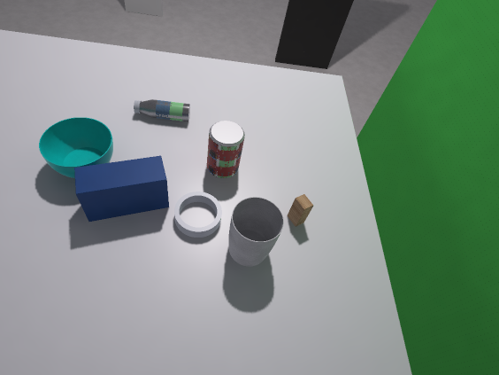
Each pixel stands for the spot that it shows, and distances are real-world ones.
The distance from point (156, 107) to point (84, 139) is 0.180 metres.
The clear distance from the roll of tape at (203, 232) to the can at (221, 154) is 0.064 metres.
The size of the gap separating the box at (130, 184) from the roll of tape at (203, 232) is 0.016 metres.
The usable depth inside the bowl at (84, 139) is 0.065 metres.
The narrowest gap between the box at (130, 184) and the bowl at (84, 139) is 0.021 metres.
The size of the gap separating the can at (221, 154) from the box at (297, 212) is 0.151 metres.
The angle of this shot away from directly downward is 38°.
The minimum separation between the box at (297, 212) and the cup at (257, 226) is 0.072 metres.
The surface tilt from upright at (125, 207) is 0°.
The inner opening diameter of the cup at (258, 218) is 0.087 metres.
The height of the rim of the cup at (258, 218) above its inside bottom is 0.108 metres.
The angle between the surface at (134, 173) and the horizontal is 0°.
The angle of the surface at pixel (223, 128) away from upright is 90°.
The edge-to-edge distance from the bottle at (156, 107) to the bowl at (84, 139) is 0.115 metres.
